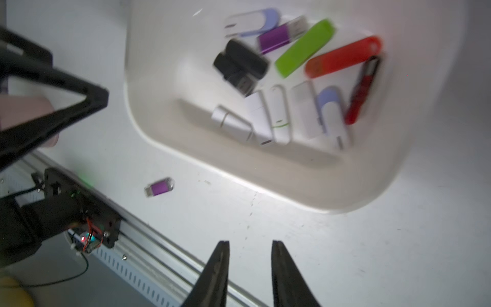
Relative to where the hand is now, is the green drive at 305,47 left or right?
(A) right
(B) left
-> A
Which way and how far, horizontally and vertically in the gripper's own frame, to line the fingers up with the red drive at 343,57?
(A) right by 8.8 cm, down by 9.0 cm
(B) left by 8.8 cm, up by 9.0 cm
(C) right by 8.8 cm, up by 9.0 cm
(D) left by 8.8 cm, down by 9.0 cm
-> C
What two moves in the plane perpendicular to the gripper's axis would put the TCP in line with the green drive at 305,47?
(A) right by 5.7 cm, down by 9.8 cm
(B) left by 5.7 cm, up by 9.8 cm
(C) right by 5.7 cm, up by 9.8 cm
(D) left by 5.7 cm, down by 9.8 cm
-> C
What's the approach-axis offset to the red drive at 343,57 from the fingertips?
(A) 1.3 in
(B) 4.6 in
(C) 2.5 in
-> B
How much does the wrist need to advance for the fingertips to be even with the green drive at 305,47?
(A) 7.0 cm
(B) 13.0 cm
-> B
